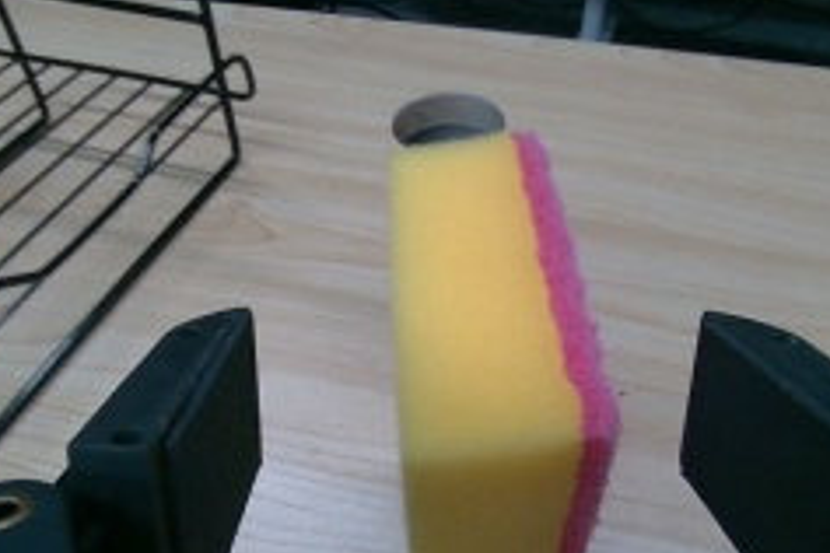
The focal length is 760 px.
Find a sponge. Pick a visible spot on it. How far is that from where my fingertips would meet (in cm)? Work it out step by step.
Where the fingertips would meet: pixel (472, 383), depth ≈ 11.2 cm
Sponge: pixel (509, 407), depth ≈ 10.1 cm
Ahead = object depth - fingertip depth = 10.1 - 11.2 = -1.1 cm
Right of the fingertips ≈ 0.4 cm
Down from the fingertips ≈ 0.3 cm
Distance = sqrt(ahead^2 + right^2 + down^2) = sqrt((-1.1)^2 + 0.4^2 + 0.3^2) = 1.2 cm
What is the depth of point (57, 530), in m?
0.064
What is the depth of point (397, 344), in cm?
11.3
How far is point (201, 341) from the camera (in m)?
0.093
